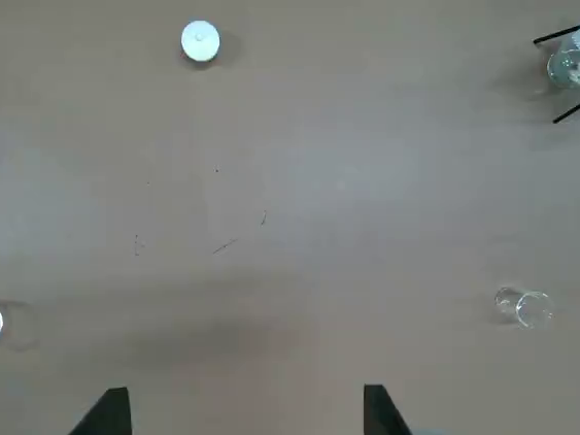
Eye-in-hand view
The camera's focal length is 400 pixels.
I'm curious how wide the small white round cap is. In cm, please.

Roughly 5.2 cm.

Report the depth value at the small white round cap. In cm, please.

The depth is 54.1 cm.

